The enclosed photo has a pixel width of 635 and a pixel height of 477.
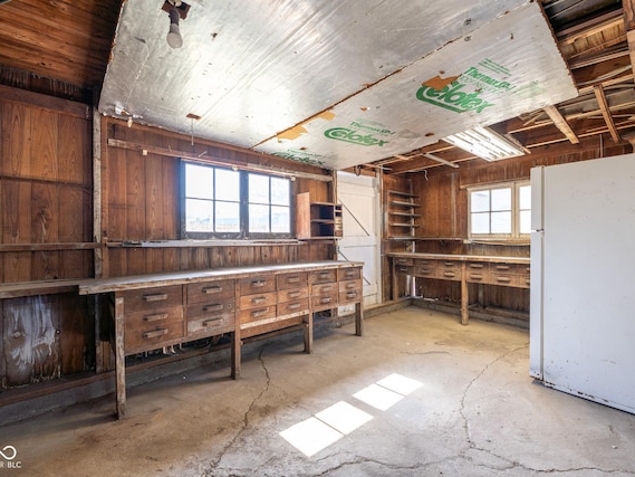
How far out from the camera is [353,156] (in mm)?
3622

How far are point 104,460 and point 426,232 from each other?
5.17 meters

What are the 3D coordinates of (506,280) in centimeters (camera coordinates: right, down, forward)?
(245, 55, 371)

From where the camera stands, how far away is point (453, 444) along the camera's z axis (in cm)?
174

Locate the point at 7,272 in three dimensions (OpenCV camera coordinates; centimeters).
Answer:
(-224, 24, 220)

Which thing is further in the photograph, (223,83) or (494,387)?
(494,387)

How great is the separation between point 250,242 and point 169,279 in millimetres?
1162

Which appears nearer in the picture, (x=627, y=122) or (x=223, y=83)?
(x=223, y=83)

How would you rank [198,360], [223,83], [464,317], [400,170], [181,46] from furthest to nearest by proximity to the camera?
[400,170]
[464,317]
[198,360]
[223,83]
[181,46]

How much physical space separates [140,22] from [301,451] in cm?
242

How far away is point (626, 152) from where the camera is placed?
354 cm

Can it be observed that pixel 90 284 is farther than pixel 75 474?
Yes

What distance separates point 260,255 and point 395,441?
2.33 meters

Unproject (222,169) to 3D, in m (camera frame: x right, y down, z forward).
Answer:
(-1.02, -0.75, 3.22)

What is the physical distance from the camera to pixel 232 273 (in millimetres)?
2597

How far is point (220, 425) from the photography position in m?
1.99

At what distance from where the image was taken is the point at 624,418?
193 centimetres

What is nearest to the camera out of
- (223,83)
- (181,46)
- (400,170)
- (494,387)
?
(181,46)

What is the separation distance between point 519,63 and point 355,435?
249cm

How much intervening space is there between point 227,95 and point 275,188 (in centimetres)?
159

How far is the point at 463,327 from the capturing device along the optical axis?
4022 mm

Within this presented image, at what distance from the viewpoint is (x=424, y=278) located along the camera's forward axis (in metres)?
5.43

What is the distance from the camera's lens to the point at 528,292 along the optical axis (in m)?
4.19
